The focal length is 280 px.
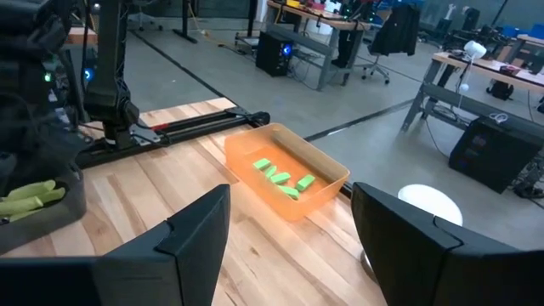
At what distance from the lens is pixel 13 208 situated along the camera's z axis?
1.400ft

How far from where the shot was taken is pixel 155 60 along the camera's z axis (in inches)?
140.90

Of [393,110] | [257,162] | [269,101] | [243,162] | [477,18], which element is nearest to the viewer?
[243,162]

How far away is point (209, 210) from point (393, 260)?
2.28 inches

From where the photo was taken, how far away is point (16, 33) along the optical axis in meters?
0.337

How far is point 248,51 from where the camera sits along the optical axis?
4530 millimetres

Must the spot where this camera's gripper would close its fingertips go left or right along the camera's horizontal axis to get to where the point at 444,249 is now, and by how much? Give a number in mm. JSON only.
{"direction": "right", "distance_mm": 29}

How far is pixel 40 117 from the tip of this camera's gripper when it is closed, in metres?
0.431

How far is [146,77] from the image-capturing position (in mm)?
3102

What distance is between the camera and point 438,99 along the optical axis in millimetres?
2905

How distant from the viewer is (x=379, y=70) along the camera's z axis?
4.438 metres

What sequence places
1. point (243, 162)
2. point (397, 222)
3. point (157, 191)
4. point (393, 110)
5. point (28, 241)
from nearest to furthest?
1. point (397, 222)
2. point (28, 241)
3. point (157, 191)
4. point (243, 162)
5. point (393, 110)

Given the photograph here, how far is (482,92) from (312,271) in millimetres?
4535

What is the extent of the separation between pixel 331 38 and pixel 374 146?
4.894 feet

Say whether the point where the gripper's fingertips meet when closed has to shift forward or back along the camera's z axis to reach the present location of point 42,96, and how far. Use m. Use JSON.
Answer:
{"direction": "forward", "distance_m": 0.263}

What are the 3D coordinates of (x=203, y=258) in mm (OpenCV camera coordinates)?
(-19, 29, 76)

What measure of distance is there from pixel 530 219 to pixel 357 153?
1.384 meters

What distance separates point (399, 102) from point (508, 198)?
6.014 feet

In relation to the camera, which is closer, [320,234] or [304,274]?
[304,274]

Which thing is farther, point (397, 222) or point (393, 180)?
point (393, 180)

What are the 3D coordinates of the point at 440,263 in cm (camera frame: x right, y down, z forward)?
(4.0, 2.6, 6.5)

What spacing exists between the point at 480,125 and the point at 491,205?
2.131ft

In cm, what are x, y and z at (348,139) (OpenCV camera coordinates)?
(74.8, -13.3, 269.4)

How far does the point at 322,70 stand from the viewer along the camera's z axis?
11.544 feet

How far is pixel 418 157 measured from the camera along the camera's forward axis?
8.609 feet

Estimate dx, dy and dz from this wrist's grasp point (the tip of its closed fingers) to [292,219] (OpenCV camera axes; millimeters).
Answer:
(32, 116, 455)
